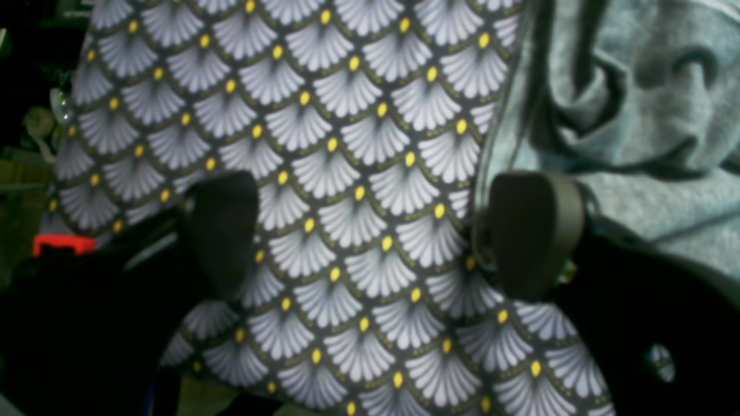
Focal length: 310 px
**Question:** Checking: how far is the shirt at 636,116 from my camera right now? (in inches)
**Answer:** 4.7 in

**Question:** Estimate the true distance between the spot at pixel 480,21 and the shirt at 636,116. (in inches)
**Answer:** 3.0 in

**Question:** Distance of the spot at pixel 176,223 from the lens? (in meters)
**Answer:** 0.071 m

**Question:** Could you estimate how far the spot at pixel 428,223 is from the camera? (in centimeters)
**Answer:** 14.4 cm

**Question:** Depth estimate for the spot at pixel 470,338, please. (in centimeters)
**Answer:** 14.0 cm

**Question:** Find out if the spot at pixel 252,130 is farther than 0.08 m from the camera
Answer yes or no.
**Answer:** yes

